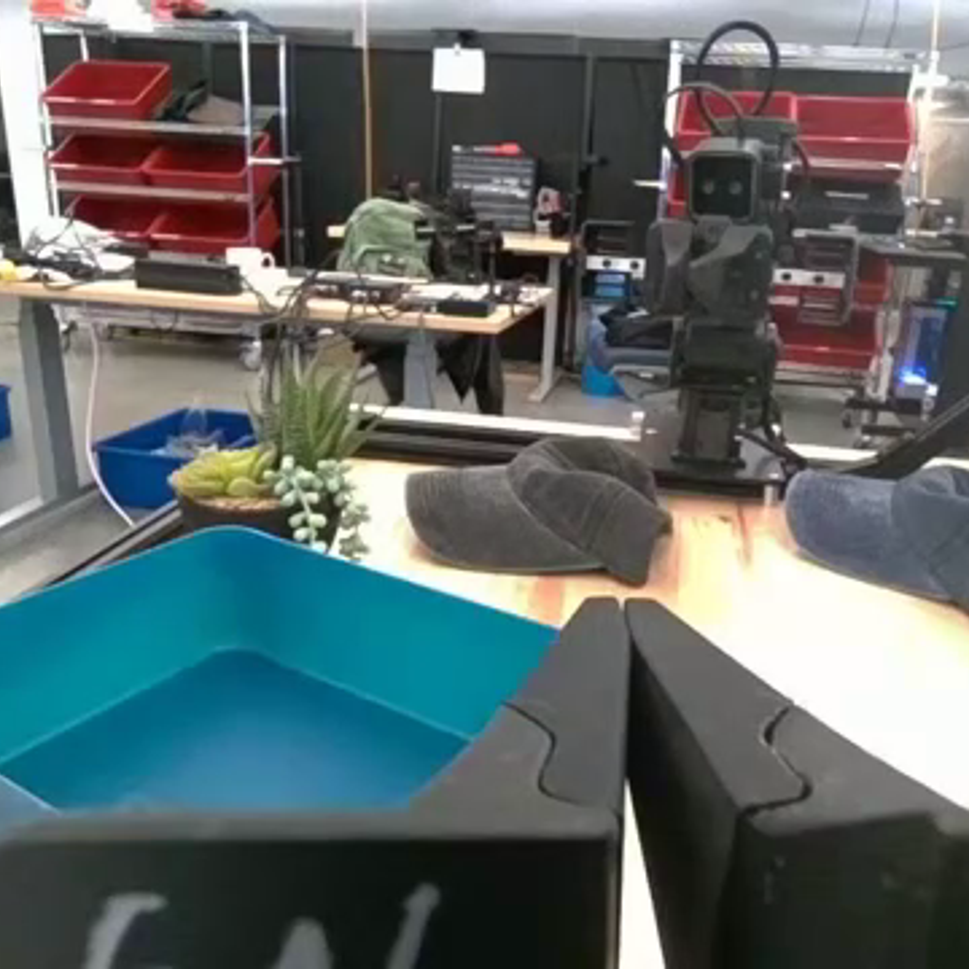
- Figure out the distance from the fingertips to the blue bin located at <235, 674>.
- ~0.392 m
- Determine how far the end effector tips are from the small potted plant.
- ~0.445 m
